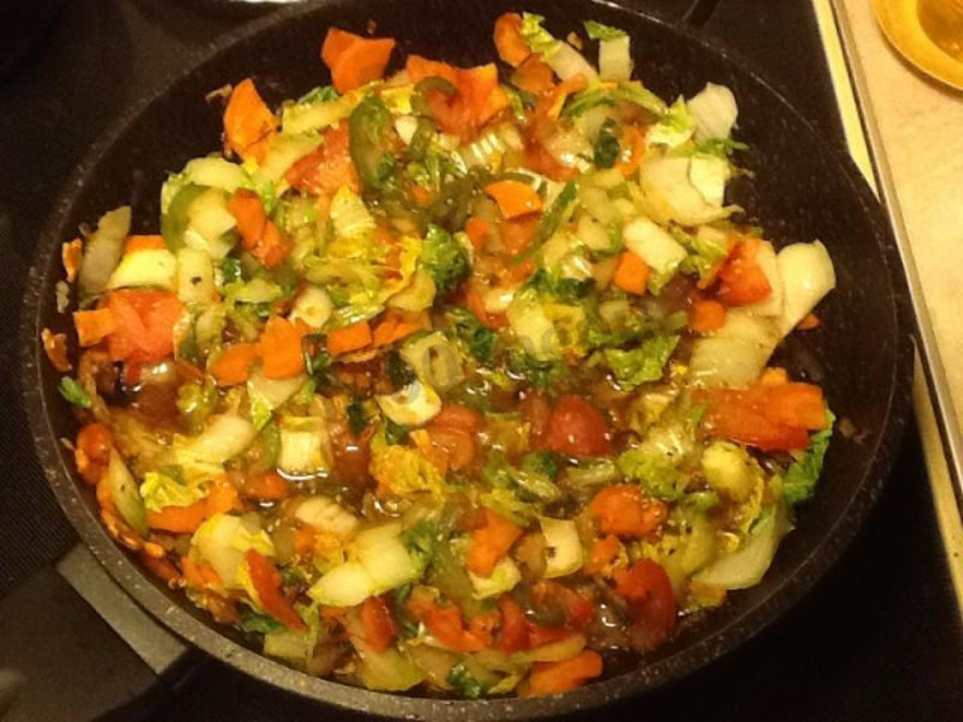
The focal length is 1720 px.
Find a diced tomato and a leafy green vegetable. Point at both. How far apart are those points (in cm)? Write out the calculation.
Diced tomato: at (647, 602), depth ≈ 50.4 cm
Leafy green vegetable: at (808, 467), depth ≈ 53.1 cm
Offset in the image plane ≈ 6.5 cm
Depth offset = 53.1 - 50.4 = 2.7 cm
Total distance = √(offset in the image plane² + depth offset²) = √(6.5² + 2.7²) = 7.0 cm
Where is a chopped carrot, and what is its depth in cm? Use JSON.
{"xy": [249, 122], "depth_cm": 57.7}
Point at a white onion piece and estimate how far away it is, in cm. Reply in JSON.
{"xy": [674, 193], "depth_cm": 56.4}
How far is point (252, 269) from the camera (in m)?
0.558
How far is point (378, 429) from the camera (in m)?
0.531
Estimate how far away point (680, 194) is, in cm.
56.4
